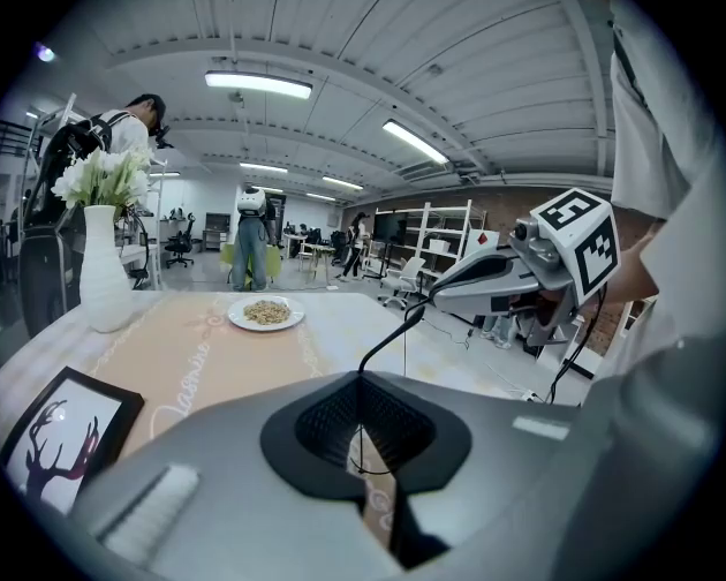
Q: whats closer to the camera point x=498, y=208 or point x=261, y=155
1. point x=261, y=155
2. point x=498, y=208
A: 2.
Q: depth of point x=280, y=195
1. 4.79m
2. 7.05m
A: 1.
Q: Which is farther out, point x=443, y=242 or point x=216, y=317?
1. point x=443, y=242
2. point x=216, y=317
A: 1.
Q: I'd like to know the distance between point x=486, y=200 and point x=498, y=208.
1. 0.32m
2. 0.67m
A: 1.
